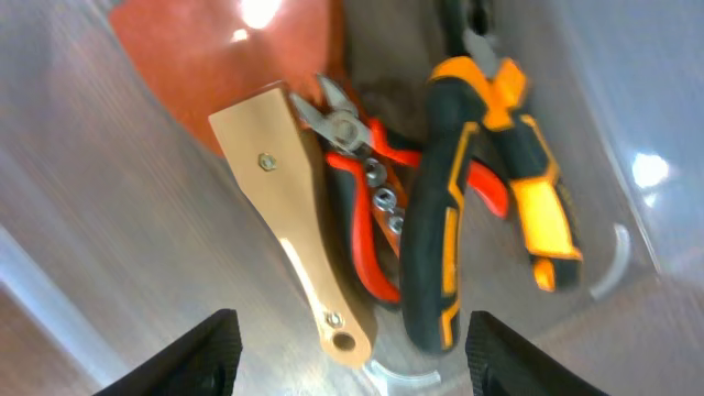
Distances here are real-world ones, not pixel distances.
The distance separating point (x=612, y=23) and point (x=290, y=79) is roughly fourteen centimetres.
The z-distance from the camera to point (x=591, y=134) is seventeen centimetres.
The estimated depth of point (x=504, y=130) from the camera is fourteen centimetres.
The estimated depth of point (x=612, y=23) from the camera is sixteen centimetres.
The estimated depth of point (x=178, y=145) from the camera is seventeen centimetres.
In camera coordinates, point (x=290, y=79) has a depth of thirteen centimetres.
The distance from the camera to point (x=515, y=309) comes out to nineteen centimetres.
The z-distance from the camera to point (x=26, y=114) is sixteen centimetres.
